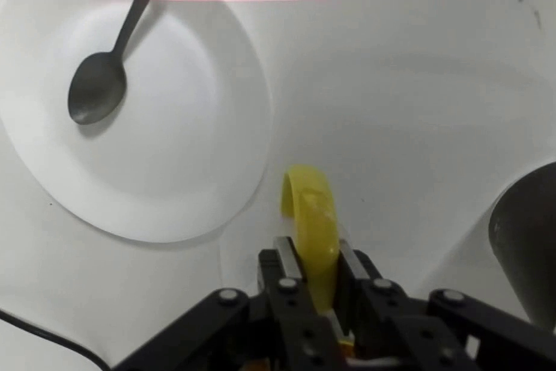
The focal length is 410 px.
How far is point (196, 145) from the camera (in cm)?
27.4
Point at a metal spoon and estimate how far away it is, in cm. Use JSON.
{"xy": [98, 85], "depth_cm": 25.7}
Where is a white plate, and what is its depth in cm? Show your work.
Location: (152, 172)
Edges: (130, 41), (130, 238)
Span in pixels = 238 - 41 = 197 px
True span ≈ 13.8 cm
Distance = focal length × true span / span in pixels = 410 × 13.8 / 197 = 28.7 cm
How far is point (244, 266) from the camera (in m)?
0.321
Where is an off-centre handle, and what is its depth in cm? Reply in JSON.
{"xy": [128, 27], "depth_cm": 23.5}
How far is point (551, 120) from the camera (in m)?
0.225
